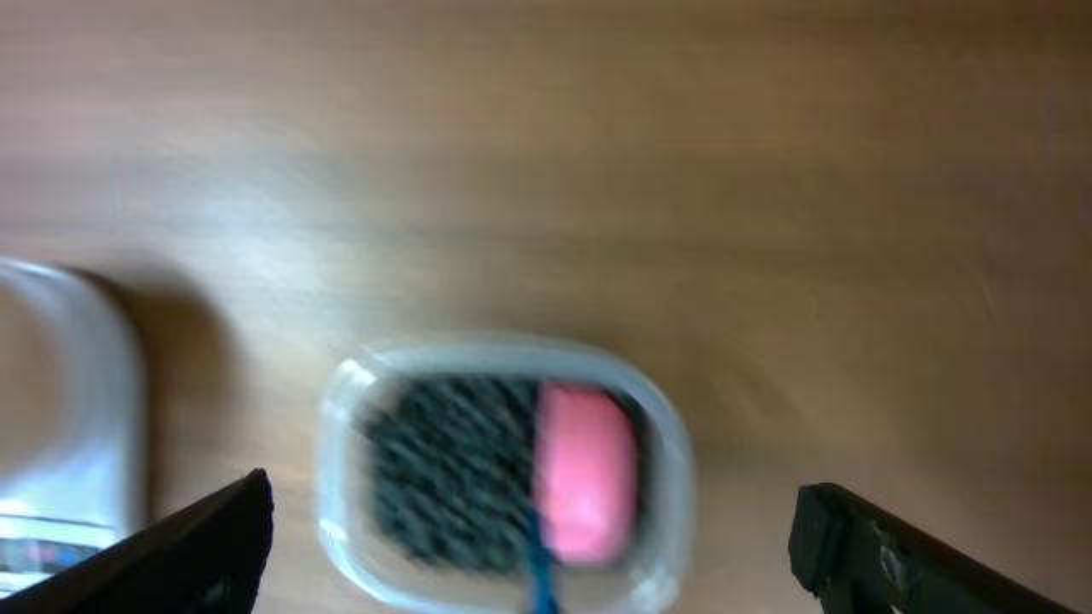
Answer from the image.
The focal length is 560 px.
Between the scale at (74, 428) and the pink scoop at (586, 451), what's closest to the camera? pink scoop
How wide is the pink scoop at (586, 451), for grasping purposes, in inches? 1.6
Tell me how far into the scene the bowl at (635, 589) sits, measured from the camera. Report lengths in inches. 9.1
